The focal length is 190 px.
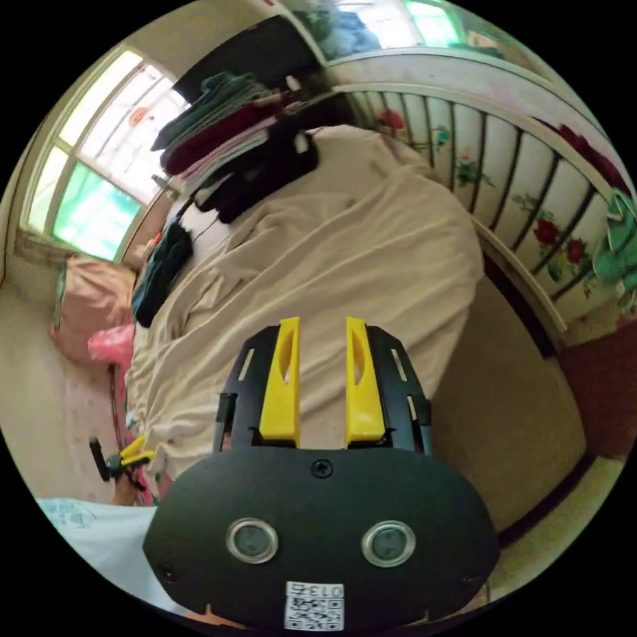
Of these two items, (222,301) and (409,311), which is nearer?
(409,311)

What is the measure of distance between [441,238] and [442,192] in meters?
0.119

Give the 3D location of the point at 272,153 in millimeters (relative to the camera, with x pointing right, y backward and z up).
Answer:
(-126, -403, 455)

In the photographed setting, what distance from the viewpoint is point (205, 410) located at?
34.8 centimetres

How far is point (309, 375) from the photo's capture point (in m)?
0.277

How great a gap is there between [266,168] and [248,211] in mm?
146

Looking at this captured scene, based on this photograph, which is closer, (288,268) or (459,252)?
(459,252)

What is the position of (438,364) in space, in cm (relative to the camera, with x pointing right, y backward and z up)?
(15.2, -21.1, -5.8)

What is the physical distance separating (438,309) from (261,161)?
22.35 inches

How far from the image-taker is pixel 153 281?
0.574m

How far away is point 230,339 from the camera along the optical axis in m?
0.364

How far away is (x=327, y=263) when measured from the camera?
321mm

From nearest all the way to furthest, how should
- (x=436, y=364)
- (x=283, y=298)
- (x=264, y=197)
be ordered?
(x=436, y=364)
(x=283, y=298)
(x=264, y=197)

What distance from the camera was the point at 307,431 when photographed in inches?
10.02

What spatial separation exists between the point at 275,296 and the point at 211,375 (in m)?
0.226

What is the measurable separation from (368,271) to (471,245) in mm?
178

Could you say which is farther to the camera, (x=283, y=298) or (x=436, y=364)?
(x=283, y=298)

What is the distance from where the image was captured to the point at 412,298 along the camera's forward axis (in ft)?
0.815

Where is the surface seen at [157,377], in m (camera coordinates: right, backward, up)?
(-0.488, -0.438, -0.176)

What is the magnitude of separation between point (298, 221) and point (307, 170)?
221 mm

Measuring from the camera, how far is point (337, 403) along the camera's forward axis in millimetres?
249

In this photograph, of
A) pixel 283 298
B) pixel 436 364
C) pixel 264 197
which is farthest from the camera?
pixel 264 197

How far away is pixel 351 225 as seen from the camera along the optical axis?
1.058 ft
